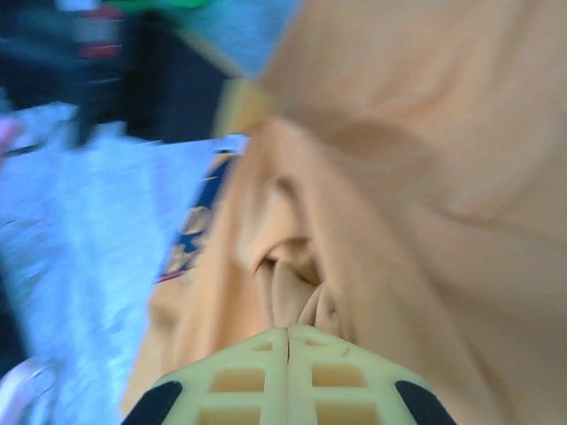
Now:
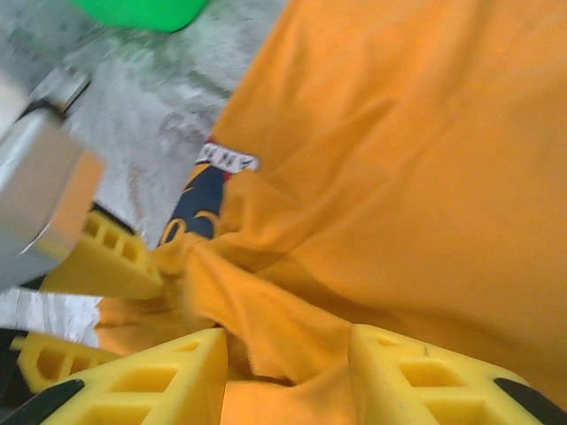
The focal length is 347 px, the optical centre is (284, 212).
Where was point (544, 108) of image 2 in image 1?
out of view
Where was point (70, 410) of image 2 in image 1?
on the gripper
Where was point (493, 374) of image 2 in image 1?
on the gripper
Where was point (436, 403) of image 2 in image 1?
on the gripper
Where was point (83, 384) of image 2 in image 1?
on the gripper
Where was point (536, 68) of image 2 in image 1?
out of view
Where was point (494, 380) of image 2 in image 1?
on the gripper
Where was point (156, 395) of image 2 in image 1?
on the gripper
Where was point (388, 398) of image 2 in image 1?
on the gripper
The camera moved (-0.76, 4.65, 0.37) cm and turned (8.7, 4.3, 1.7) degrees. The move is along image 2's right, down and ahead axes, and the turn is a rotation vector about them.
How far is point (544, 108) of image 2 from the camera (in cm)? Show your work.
Same point in image 1: out of view, so can't triangulate
Depth ≈ 19.1 cm
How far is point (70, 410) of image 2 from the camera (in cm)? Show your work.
Same point in image 1: it moves with the camera, so can't triangulate
Depth ≈ 5.6 cm
